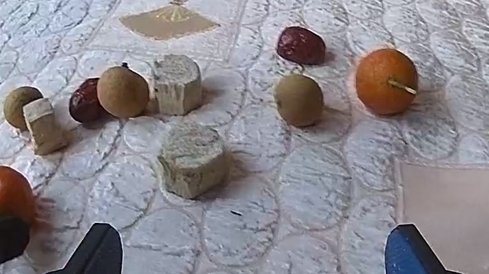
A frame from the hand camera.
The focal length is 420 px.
In reality, the brown round fruit at pixel (x=298, y=97) is 23 millimeters wide.
The real-world distance between the brown round fruit at pixel (x=298, y=97) and the orange at pixel (x=385, y=75) is approximately 44 millimeters.
